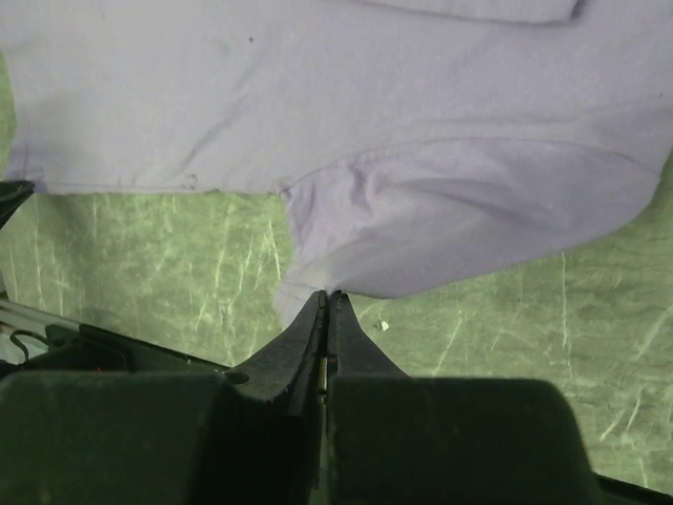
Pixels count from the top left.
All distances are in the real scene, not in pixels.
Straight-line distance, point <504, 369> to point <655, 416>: three inches.
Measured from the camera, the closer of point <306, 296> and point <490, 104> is point <490, 104>.
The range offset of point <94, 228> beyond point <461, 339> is eight inches.
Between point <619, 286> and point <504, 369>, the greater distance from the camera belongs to point <504, 369>.
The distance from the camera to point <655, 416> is nine inches.
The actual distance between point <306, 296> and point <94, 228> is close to twelve inches.
